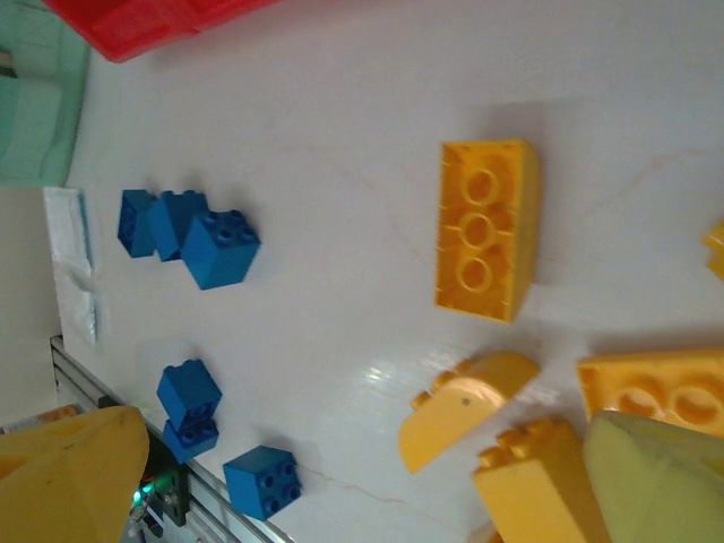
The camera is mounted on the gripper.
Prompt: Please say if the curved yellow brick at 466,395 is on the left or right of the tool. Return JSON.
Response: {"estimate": "right"}

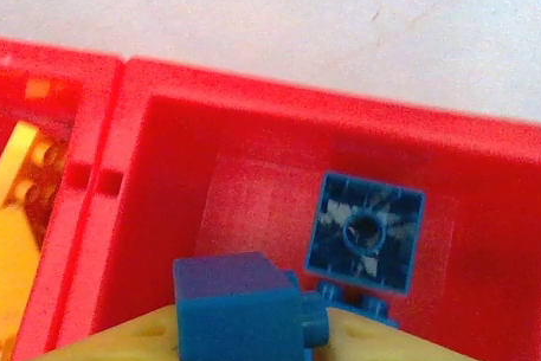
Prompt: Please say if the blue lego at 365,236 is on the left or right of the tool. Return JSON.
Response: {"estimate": "right"}

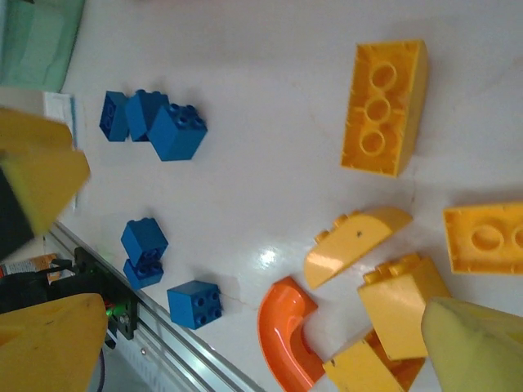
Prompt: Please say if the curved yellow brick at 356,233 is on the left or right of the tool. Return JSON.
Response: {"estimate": "right"}

